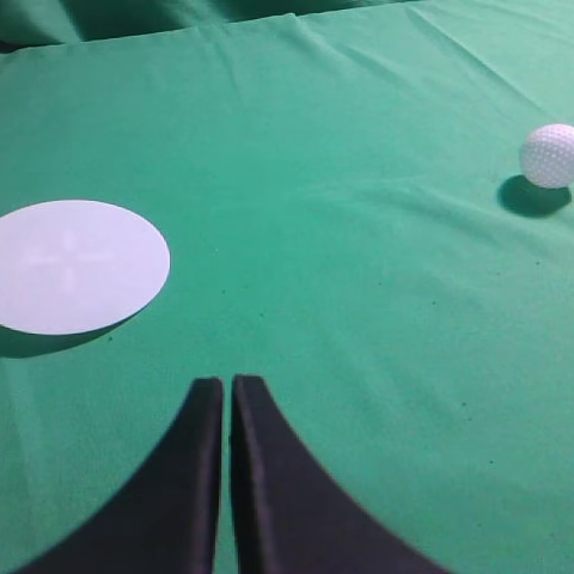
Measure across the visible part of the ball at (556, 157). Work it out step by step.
True size ≈ 3.9 cm
Opposite edges: (556, 124), (556, 188)
Apparent size = 188 − 124 = 64 px
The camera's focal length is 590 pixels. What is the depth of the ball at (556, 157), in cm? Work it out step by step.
Distance = focal length × true size / apparent size = 590 × 3.9 / 64 = 36.0 cm
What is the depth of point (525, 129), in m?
0.444
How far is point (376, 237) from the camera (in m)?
0.357
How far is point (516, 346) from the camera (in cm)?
28.6
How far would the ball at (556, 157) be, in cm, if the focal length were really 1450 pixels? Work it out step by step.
Distance = focal length × true size / apparent size = 1450 × 3.9 / 64 = 88.4 cm
